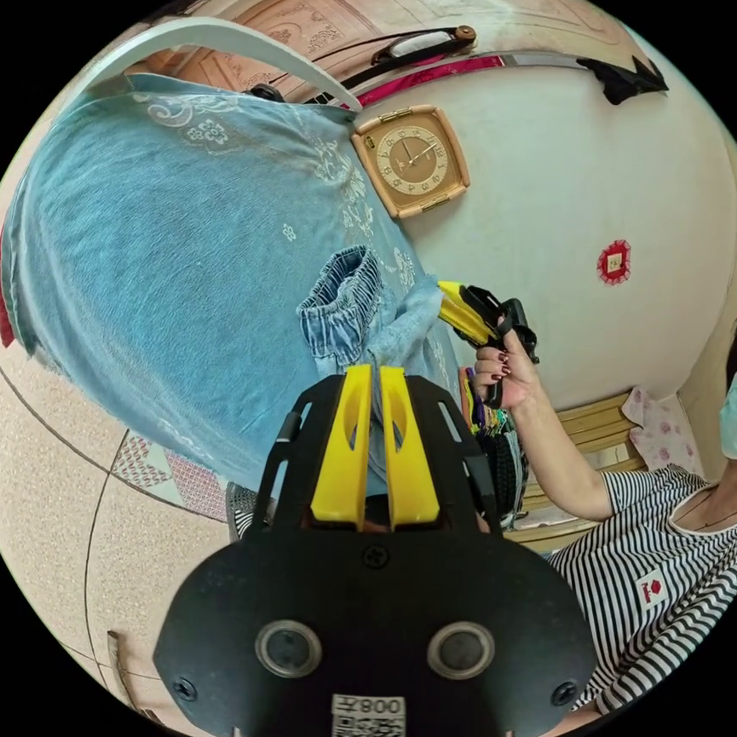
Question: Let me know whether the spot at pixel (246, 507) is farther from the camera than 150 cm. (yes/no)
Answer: No

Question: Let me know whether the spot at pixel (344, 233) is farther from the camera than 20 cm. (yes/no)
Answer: Yes

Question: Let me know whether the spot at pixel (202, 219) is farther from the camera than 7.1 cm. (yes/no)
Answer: Yes

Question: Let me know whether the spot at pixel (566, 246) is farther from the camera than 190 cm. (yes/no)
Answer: No

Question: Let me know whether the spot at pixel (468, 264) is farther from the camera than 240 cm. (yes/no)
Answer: No

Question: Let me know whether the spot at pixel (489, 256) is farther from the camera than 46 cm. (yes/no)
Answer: Yes

